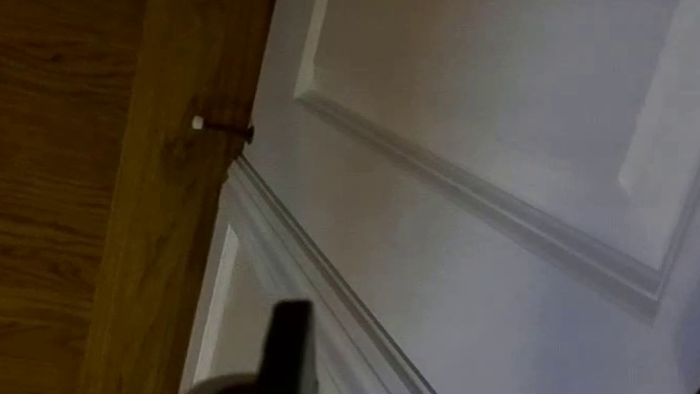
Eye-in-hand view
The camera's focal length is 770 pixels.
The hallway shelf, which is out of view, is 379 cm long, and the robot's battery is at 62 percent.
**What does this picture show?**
It shows a dim, tilted view of pale panelling with raised moulding beside a brown wood-grain surface, with a thin dark rod with a white tip sticking out near where they meet.

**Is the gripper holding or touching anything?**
No, it doesn't appear to be holding or touching anything.

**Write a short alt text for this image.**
Tilted, dimly lit view of white panelling next to brown wood, with a dark gripper part at the bottom edge.

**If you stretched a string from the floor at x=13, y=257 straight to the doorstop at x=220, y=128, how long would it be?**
32.4 cm

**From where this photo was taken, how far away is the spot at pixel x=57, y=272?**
105.5 cm

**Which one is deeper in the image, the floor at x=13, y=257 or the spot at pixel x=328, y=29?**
the floor at x=13, y=257

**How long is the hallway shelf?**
The hallway shelf is 379 cm long.

